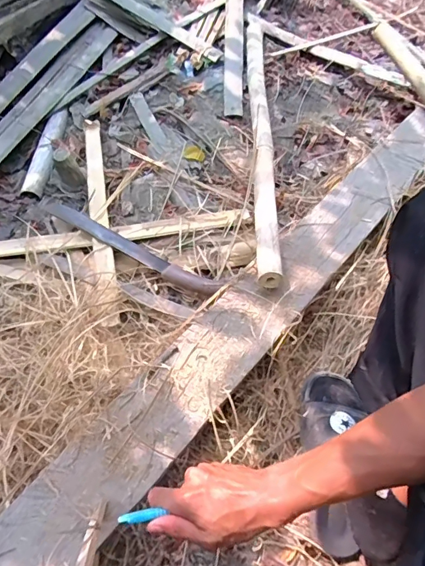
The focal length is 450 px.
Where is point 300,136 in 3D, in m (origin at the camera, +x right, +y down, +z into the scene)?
(0.204, -0.340, 1.030)

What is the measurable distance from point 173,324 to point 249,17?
1.003 m

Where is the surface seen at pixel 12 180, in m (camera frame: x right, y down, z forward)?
(-0.465, -0.238, 1.022)

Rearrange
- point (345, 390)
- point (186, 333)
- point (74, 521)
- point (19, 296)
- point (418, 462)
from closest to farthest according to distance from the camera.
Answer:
point (418, 462) → point (74, 521) → point (186, 333) → point (345, 390) → point (19, 296)

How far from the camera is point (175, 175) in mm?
953

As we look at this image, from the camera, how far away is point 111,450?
1.851 ft

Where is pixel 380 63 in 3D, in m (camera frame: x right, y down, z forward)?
(0.416, -0.543, 1.100)

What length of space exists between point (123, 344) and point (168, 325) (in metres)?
0.085

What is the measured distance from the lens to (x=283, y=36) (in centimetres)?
124.5

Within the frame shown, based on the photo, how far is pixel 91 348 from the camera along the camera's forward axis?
27.57 inches

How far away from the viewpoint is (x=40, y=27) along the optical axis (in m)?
1.304

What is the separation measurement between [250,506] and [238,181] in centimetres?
67.7

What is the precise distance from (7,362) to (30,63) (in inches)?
32.67

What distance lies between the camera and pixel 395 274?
50.9 cm

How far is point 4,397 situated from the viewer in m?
0.661

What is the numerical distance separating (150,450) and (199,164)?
63.4 cm

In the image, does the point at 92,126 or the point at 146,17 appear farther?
the point at 146,17

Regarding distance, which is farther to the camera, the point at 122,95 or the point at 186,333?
the point at 122,95

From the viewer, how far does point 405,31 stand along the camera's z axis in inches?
46.73

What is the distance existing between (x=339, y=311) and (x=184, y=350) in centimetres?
28.3

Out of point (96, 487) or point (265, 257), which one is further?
point (265, 257)

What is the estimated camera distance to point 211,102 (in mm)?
1094

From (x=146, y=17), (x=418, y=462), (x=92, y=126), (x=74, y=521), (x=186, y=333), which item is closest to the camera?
(x=418, y=462)
